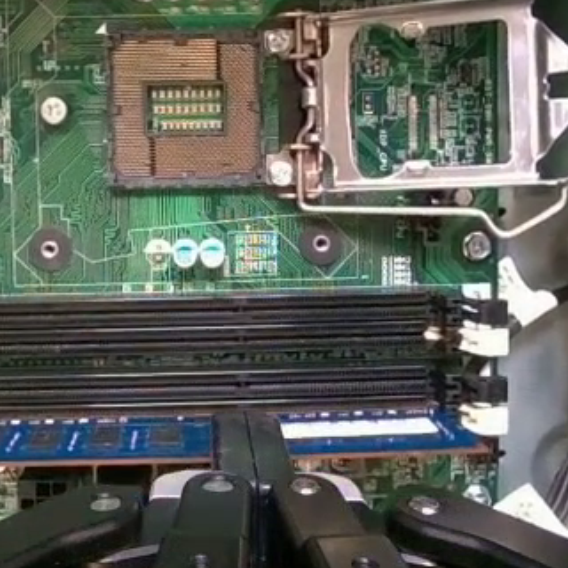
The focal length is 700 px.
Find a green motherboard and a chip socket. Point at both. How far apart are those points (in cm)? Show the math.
Green motherboard: at (55, 185), depth ≈ 19.4 cm
Chip socket: at (185, 114), depth ≈ 19.2 cm
Difference in the image plane ≈ 4.1 cm
Depth difference = 19.4 - 19.2 = 0.2 cm
Straight-line distance = √(difference in the image plane² + depth difference²) = √(4.1² + 0.2²) = 4.1 cm
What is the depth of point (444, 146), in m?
0.194
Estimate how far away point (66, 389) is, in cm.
19.1
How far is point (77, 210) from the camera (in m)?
0.194
